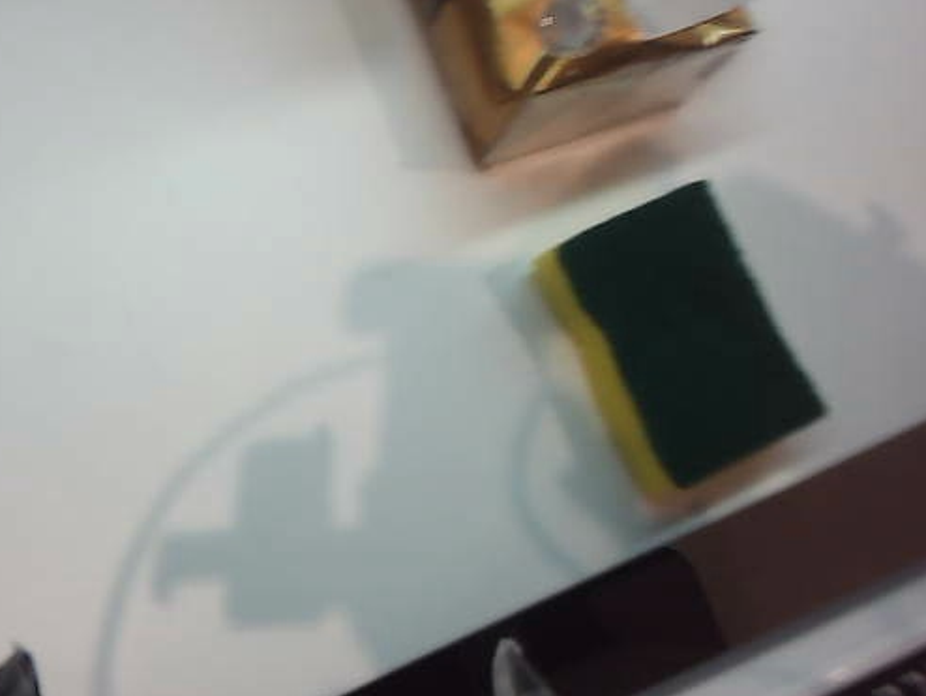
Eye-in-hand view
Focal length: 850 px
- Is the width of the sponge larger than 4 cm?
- Yes
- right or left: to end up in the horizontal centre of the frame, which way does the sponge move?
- Left
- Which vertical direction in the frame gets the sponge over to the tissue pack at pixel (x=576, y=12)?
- Up
